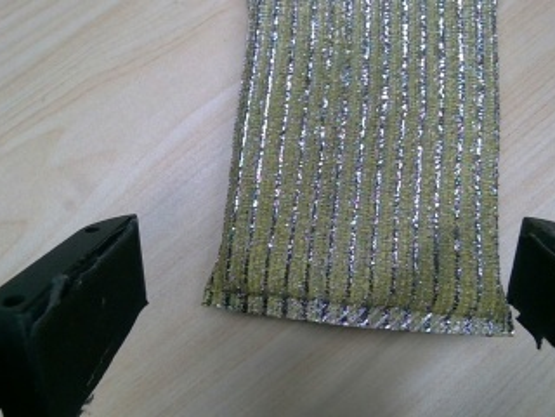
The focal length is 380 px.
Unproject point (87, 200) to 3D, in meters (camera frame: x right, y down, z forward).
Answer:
(-0.072, -0.003, 0.145)

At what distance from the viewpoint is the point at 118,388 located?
0.129 meters

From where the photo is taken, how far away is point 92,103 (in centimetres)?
15.2

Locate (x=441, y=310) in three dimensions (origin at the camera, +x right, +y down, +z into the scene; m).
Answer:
(0.052, 0.032, 0.117)

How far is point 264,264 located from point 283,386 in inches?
1.58

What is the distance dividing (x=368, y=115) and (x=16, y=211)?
13.7 centimetres

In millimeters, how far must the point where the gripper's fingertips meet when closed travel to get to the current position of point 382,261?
25

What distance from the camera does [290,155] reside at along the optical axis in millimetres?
133

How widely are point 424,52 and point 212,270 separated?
109mm

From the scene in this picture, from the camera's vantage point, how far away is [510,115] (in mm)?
132

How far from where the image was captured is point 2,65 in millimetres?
159

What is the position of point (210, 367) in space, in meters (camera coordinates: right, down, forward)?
(-0.022, 0.053, 0.127)

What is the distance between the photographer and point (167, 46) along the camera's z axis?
153mm

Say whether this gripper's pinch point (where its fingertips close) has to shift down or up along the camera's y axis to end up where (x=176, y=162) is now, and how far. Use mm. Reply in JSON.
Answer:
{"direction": "up", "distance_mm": 25}

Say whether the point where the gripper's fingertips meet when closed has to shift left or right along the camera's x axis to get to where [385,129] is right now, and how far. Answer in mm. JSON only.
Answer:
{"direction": "right", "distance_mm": 24}

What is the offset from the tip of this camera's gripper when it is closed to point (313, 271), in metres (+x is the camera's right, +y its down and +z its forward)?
(-0.002, 0.013, 0.011)

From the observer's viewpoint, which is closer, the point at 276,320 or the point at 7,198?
the point at 276,320

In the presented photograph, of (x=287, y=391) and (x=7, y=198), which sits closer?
(x=287, y=391)

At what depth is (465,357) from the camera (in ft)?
0.390

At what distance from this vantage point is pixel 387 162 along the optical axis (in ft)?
0.423

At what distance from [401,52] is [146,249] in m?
0.117

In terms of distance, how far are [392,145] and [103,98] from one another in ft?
0.373

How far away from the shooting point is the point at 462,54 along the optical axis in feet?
0.438

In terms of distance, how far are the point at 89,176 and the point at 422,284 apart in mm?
127
